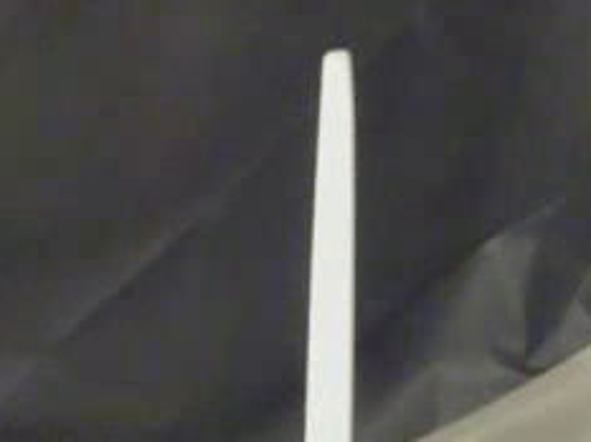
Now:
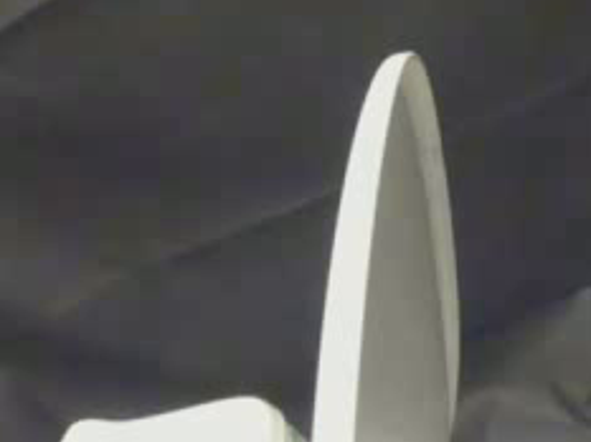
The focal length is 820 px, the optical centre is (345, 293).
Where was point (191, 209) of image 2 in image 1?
[72, 279]
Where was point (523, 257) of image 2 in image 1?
[405, 233]
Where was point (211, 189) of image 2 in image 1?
[80, 256]
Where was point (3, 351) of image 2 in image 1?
out of view
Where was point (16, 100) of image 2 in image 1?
out of view
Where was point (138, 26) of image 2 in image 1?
out of view
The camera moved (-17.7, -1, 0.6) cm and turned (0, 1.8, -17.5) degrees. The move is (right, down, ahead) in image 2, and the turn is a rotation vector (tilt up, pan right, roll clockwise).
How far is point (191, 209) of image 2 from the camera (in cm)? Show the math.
Same point in image 1: (72, 279)
Lens distortion: too large to triangulate
Depth by eye ≈ 103.0 cm
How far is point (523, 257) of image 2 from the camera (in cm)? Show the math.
Same point in image 1: (405, 233)
Lens distortion: too large to triangulate
Depth by eye ≈ 109.1 cm
